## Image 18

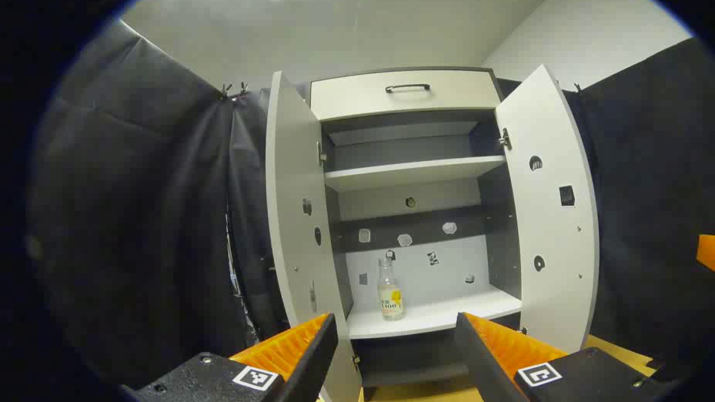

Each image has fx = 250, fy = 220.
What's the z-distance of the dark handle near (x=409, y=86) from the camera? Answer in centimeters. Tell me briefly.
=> Its depth is about 56.1 centimetres.
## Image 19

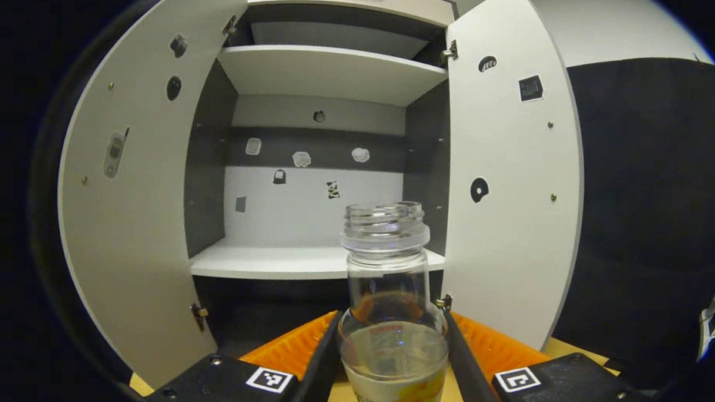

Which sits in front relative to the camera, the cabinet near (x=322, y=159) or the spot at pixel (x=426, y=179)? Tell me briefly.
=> The nearer one is the spot at pixel (x=426, y=179).
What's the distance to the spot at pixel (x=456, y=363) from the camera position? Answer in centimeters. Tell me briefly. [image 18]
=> 51.2 centimetres.
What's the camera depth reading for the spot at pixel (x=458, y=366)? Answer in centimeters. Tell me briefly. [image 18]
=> The depth is 48.8 centimetres.
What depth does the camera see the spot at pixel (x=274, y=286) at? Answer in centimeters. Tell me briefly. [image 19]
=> Maybe 58.3 centimetres.
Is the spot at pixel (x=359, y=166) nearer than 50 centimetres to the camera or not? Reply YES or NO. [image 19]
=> NO.
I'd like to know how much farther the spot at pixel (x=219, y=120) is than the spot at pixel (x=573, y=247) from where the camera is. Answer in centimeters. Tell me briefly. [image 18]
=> About 60.8 centimetres further away.
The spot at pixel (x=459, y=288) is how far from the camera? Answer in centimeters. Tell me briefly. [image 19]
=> It's 36.3 centimetres away.
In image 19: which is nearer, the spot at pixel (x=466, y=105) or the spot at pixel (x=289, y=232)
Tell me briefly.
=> the spot at pixel (x=466, y=105)
